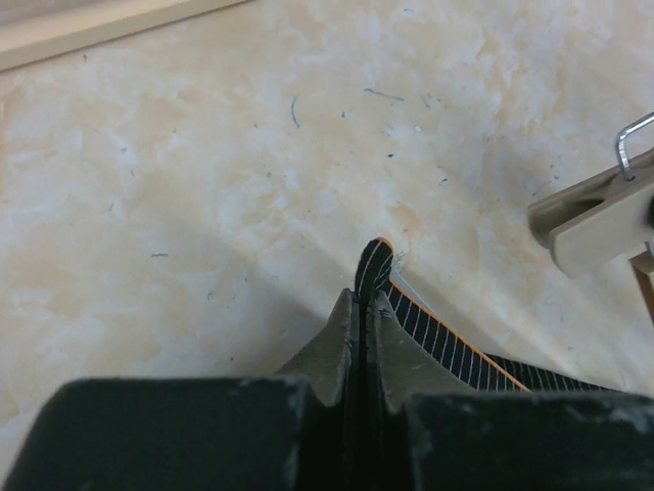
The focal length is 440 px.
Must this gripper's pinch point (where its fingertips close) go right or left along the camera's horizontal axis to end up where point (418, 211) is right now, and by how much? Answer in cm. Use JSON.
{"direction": "right", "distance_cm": 3.9}

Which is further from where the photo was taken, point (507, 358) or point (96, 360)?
point (507, 358)

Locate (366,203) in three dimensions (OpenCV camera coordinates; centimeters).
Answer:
(2.2, -2.3, 24.1)

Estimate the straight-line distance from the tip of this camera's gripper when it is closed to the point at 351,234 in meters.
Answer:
0.09

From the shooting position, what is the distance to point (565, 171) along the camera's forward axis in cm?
26.9

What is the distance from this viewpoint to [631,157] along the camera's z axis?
0.28 m

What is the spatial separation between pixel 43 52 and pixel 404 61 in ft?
0.62

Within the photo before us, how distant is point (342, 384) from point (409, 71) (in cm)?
23.6

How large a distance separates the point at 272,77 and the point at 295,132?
3.5cm

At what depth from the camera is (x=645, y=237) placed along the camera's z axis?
0.13 m

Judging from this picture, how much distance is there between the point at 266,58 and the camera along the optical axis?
0.25 metres

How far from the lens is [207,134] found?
235mm

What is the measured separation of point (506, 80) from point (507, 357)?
0.18 metres

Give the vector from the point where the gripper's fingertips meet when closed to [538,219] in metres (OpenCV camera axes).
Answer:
(0.061, -0.028, 0.000)

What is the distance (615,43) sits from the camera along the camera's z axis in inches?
11.95

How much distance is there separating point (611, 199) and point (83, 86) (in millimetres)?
242

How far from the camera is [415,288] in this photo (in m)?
0.23

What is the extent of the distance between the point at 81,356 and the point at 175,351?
39 millimetres

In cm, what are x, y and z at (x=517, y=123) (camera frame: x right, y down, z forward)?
(12.2, -7.8, 27.1)

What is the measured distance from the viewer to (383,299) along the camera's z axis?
0.14m

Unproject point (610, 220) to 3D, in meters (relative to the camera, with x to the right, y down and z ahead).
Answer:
(0.088, -0.008, 0.130)

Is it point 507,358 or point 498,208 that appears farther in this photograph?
point 498,208

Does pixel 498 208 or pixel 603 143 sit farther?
pixel 603 143

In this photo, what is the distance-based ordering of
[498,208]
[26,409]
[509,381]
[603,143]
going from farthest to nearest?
[603,143], [498,208], [509,381], [26,409]

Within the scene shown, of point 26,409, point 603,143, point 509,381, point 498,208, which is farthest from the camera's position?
point 603,143

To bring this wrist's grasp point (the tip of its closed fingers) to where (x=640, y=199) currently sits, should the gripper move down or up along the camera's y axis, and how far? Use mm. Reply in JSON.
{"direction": "up", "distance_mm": 33}

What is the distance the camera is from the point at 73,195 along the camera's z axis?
0.22 metres
